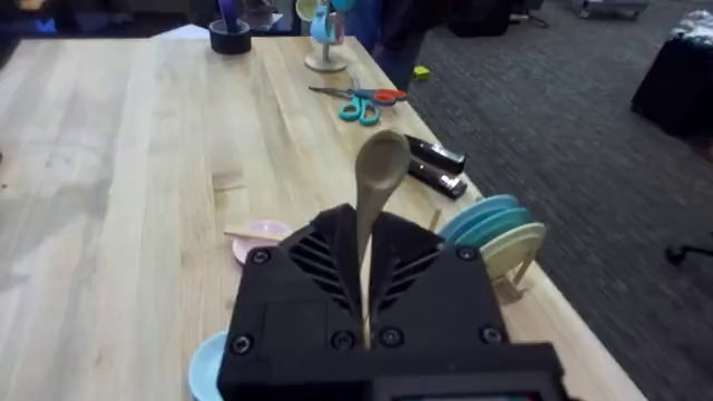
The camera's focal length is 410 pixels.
> Give me the range from the camera to the spot at pixel (433, 185). Use metres.
0.65 meters.
> Give me the range from the camera to the spot at pixel (22, 306). Use metres.
0.43 meters.
> Give me the range from the camera to the spot at pixel (625, 231). Use metres.
1.94 meters.
> Give me the range from the camera to the spot at pixel (692, 152). Use metres.
2.58 meters.
> Give me the range from the camera to the spot at pixel (616, 111). Use metres.
2.89 meters.
> Give me the range from the camera to the spot at pixel (108, 384). Use metres.
0.38 meters.
> How far does the camera sit from the spot at pixel (566, 133)? Use metres.
2.57 meters.
